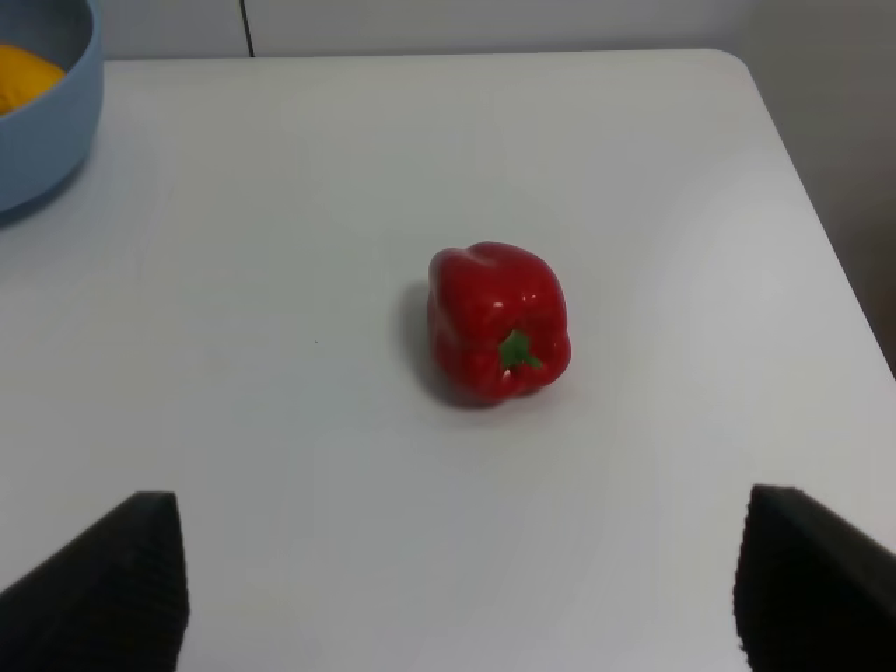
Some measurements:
Q1. What's the grasp width for the red bell pepper? Round it. Reply in plain English.
A1. My estimate is 7cm.

Q2. How far apart are the red bell pepper at (500, 319) and the bowl at (49, 133) in real space, point to point? Round it. Reply in plain English.
A2. Close to 29cm.

